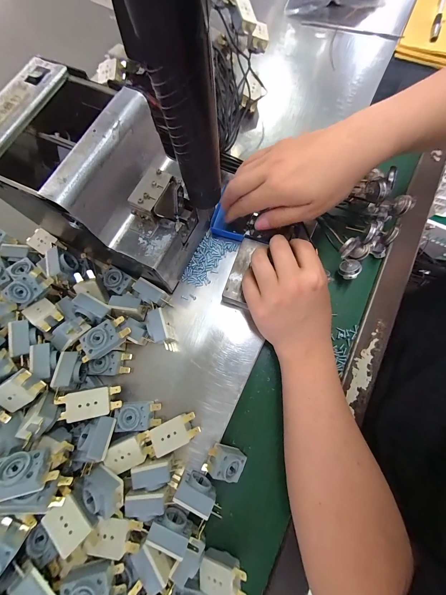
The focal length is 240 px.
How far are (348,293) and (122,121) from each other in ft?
1.03

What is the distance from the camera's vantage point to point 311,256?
241mm

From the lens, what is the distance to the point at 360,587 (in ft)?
0.59

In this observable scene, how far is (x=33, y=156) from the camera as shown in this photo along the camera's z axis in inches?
9.79

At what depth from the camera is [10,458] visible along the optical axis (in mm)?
198

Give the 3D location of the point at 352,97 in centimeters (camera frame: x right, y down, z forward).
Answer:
(27.4, -42.3, 50.8)

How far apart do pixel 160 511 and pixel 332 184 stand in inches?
13.66

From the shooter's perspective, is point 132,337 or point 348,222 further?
point 348,222

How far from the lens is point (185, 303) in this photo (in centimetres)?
29.9

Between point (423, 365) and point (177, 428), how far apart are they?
26.7cm

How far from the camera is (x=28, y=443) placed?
21.3 cm

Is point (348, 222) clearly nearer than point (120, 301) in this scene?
No

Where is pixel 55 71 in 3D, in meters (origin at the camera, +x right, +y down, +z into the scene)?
(-0.150, -0.203, 0.215)

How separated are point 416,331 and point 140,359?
323 mm

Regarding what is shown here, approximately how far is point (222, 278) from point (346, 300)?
0.17m

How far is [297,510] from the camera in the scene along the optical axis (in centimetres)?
22.5

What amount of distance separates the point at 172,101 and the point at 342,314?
11.30 inches

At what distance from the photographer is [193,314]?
0.30 meters

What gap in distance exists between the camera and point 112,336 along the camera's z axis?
24.9 centimetres

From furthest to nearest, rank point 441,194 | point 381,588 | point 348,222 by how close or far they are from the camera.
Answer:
point 441,194 → point 348,222 → point 381,588

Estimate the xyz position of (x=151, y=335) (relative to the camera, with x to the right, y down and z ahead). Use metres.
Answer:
(-0.079, 0.042, 0.266)

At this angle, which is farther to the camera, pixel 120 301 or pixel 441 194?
pixel 441 194

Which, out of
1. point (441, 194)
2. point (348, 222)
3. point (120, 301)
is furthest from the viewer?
point (441, 194)
